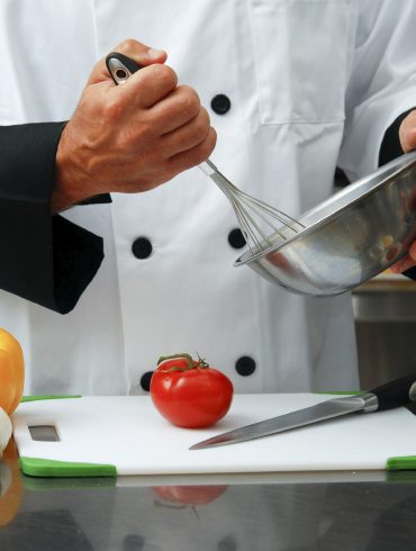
The range from the camera to pixel 282,442 is 1.36 m.
Between pixel 262,440 and pixel 224,276, the one that comes first in depth is pixel 262,440.
By my estimate, the red tomato near 190,391 is 1.42 m from the camera.
Measured from the camera, the whisk near 236,196 is 1.50 m away.
Looking through the camera, pixel 214,291 is about 1.61 m away.
distance from pixel 214,291 to the red tomato near 190,391 is roughly 0.21 m
The distance separating the whisk near 236,196 and pixel 262,440 is roughly 0.25 m.
